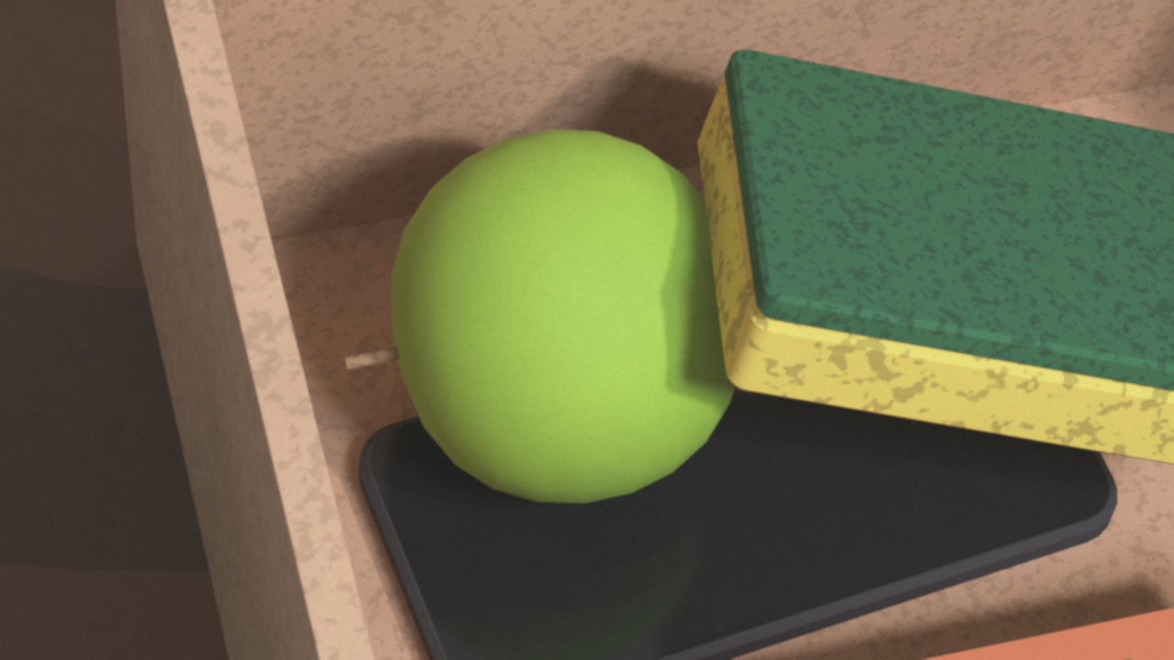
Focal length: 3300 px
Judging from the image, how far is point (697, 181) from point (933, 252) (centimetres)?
11.8 centimetres
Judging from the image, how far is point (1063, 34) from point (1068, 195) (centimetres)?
8.9 centimetres
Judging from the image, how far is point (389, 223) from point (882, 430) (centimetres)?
11.3 centimetres
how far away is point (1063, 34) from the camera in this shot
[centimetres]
69.6 centimetres
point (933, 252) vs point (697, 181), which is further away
point (697, 181)
